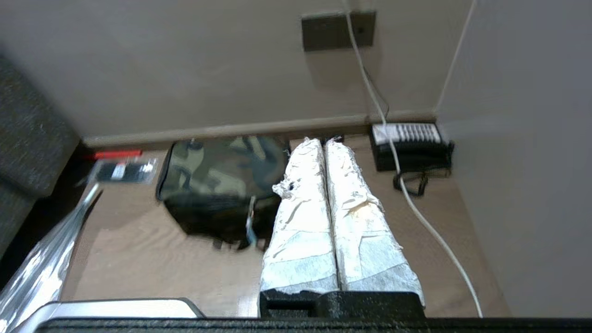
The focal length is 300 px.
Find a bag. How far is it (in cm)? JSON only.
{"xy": [223, 170], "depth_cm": 71.3}
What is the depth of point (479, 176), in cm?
70.3
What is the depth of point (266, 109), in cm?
90.0
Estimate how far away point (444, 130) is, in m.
0.88
